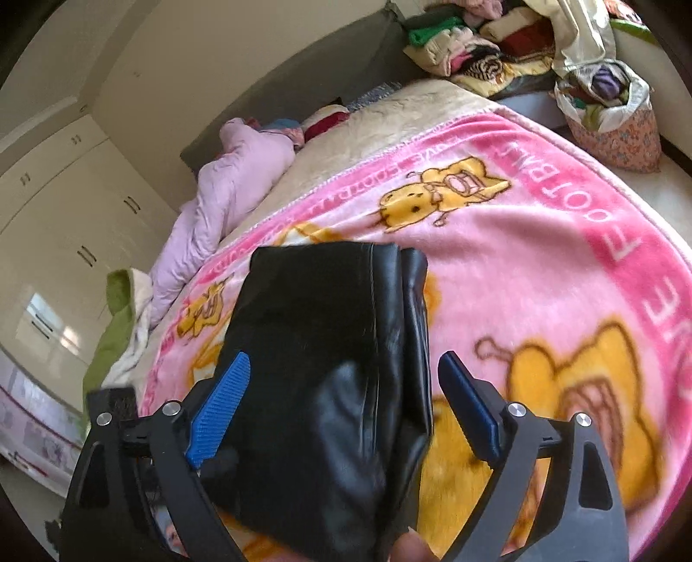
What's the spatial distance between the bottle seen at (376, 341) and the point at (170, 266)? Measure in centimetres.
No bottle in view
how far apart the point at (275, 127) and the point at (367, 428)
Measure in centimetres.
158.5
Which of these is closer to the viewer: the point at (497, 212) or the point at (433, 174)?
point at (497, 212)
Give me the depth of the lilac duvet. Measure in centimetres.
93.9
